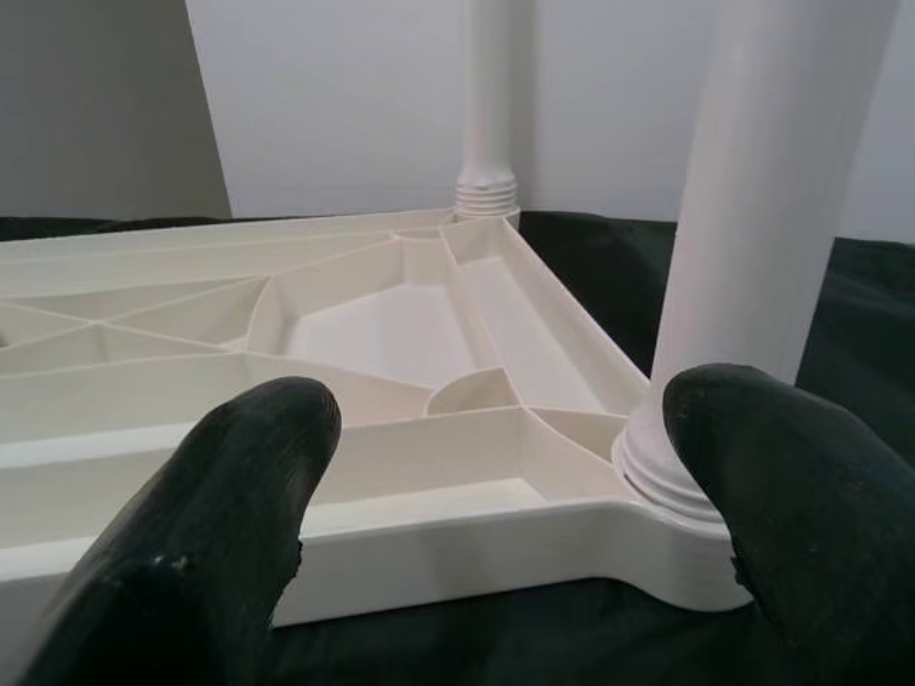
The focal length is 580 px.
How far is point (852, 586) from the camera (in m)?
0.064
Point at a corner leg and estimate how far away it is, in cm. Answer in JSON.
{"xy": [749, 215], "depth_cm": 13.5}
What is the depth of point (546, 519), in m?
0.164
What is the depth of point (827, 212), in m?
0.135
